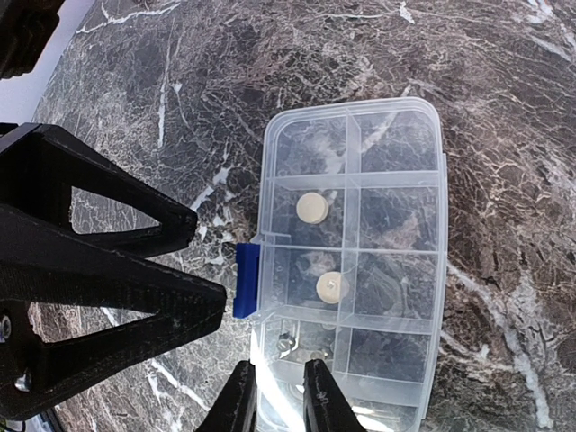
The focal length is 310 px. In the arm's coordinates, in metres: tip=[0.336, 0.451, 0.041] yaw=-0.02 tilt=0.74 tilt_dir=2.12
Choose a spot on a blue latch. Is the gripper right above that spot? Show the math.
Blue latch: pixel (247, 251)
Going straight down, the gripper lands at: (310, 353)
Gap right in the picture ≈ -0.013 m
Gap up in the picture ≈ 0.042 m
Picture right, in the arm's axes = (cos(yaw), sin(yaw)) = (cos(-0.02), sin(-0.02)) = (1.000, -0.020)
Picture up, in the arm's axes = (-sin(yaw), cos(yaw)) = (0.020, 1.000)
Move = gap right × picture right + gap up × picture up = -0.013 × (1.000, -0.020) + 0.042 × (0.020, 1.000) = (-0.012, 0.042) m
Goal = tip + move = (0.336, 0.451) + (-0.012, 0.042) = (0.324, 0.493) m
Distance to move = √((-0.012)² + 0.042²) = 0.044 m
Lined up (within 0.02 m)? 0.044 ≥ 0.02, so no
